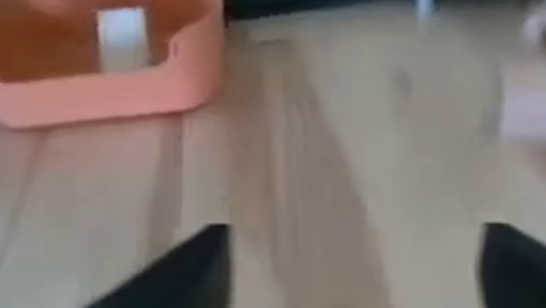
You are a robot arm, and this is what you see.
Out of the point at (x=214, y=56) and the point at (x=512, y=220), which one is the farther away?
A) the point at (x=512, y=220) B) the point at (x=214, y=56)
B
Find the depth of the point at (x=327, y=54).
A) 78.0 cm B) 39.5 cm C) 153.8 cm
B
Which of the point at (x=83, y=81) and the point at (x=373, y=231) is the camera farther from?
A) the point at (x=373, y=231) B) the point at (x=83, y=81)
B
